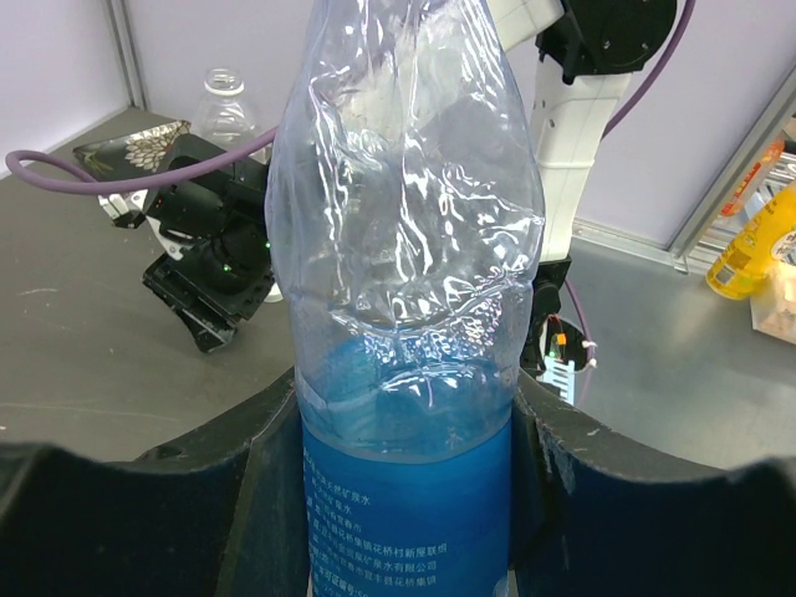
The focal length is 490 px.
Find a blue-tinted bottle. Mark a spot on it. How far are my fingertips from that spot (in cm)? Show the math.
Where the fingertips would meet: pixel (407, 362), depth ≈ 14.9 cm
Blue-tinted bottle: pixel (403, 249), depth ≈ 9.0 cm
Ahead = object depth - fingertip depth = 9.0 - 14.9 = -5.9 cm
Right of the fingertips ≈ -0.1 cm
Down from the fingertips ≈ -2.8 cm
Straight-line distance = √(ahead² + right² + down²) = √((-5.9)² + (-0.1)² + (-2.8)²) = 6.5 cm
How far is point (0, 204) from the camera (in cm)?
64.7
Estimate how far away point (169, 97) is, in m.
0.901
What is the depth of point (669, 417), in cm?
57.9
